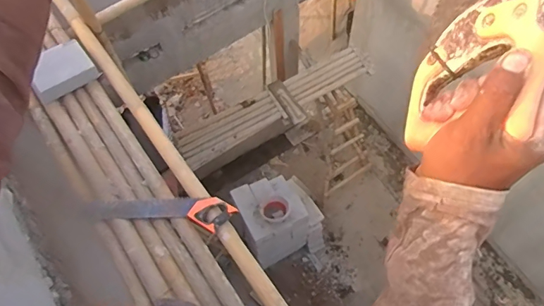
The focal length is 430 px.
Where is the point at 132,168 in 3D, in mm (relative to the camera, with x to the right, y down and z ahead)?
(-529, 60, 1633)

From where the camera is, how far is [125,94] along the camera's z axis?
1.766m

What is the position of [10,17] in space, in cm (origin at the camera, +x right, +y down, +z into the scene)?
(-17.6, -9.1, 29.1)

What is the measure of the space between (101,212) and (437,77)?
53.64 inches

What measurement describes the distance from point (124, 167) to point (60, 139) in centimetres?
29.1

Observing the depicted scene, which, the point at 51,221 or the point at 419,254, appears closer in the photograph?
the point at 419,254

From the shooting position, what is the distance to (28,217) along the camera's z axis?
5.627ft

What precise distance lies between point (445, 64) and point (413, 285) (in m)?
0.182

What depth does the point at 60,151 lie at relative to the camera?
5.570 feet

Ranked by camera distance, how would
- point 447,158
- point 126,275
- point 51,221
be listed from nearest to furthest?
point 447,158 < point 126,275 < point 51,221

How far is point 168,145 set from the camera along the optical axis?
5.338 ft

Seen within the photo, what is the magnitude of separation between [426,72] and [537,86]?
95 mm

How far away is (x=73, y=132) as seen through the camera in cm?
168.1

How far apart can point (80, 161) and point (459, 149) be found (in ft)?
5.333

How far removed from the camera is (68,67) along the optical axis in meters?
1.723

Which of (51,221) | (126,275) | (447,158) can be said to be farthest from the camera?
(51,221)

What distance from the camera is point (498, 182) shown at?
30.3 cm

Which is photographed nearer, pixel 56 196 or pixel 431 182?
pixel 431 182

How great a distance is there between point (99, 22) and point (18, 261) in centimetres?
113.3

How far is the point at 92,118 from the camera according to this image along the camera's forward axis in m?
1.710

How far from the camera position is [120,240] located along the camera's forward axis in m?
1.465

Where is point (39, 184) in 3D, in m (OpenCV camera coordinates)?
(-0.931, 0.126, 1.732)

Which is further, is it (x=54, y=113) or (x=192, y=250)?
(x=54, y=113)
